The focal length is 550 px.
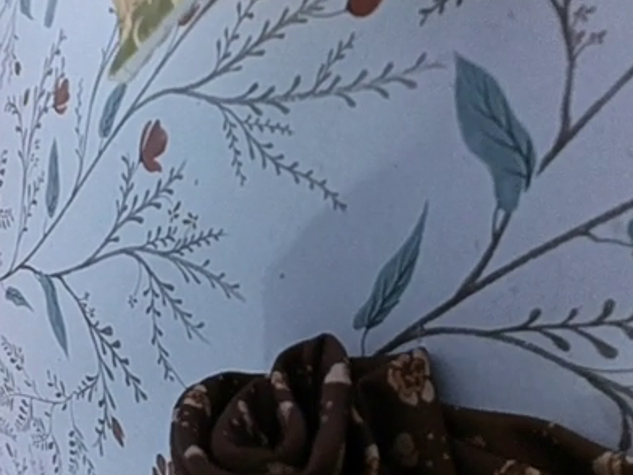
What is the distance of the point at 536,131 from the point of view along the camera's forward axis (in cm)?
8.7

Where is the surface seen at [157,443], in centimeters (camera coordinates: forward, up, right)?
(16.4, -6.7, -5.1)

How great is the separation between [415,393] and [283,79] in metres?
0.074

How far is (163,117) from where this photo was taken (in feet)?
0.503

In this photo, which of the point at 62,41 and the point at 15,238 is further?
the point at 15,238

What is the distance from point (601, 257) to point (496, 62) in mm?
38

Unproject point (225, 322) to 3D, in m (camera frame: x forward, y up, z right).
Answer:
(0.139, -0.022, -0.023)

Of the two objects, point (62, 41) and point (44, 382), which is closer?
point (62, 41)

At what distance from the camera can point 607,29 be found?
77 mm

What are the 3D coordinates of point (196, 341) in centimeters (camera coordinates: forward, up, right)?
(14.7, -2.9, -3.3)

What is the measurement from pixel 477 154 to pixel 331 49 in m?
0.041

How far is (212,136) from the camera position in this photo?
5.49 inches

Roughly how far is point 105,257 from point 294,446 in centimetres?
11.9

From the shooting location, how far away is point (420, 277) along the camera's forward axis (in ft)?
0.336

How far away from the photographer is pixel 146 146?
6.30 inches

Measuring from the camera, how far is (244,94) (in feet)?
0.430

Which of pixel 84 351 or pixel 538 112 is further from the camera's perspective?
pixel 84 351

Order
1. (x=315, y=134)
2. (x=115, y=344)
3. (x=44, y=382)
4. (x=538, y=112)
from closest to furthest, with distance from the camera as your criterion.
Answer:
(x=538, y=112) < (x=315, y=134) < (x=115, y=344) < (x=44, y=382)

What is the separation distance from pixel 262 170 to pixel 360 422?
65mm

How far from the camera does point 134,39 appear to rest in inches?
4.00

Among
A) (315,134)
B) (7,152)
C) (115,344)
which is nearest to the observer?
(315,134)

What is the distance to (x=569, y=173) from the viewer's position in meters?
0.084

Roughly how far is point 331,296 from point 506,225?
0.041m
